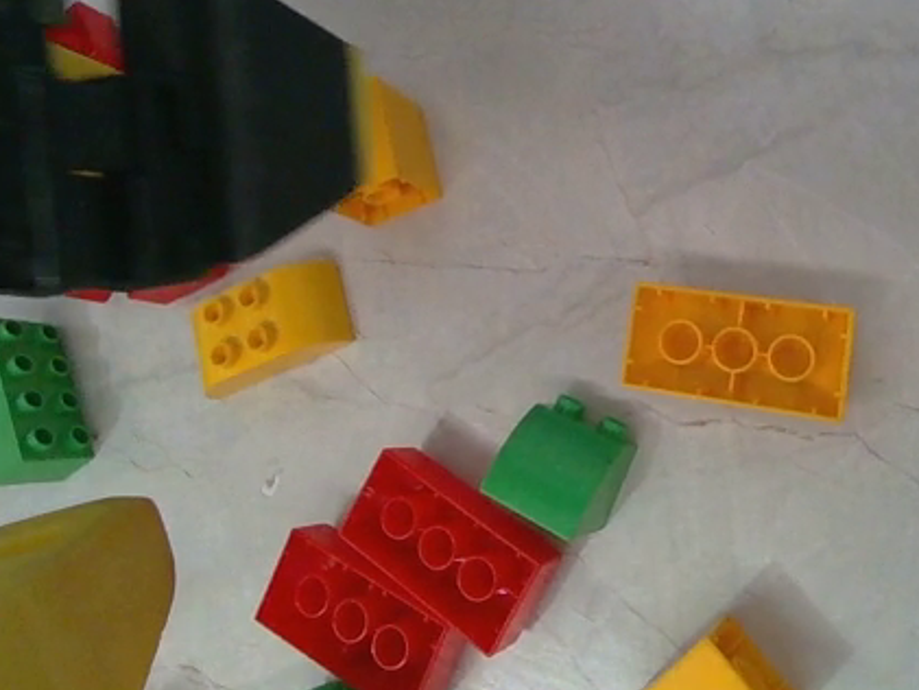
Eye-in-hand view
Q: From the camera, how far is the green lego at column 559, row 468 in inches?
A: 9.8
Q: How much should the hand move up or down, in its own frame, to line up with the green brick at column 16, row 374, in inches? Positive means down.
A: 5.0
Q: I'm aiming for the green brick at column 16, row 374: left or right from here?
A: left
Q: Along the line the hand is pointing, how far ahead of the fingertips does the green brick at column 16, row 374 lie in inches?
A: 7.9
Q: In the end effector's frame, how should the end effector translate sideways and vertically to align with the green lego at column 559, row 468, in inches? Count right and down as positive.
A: (-0.3, 4.0)
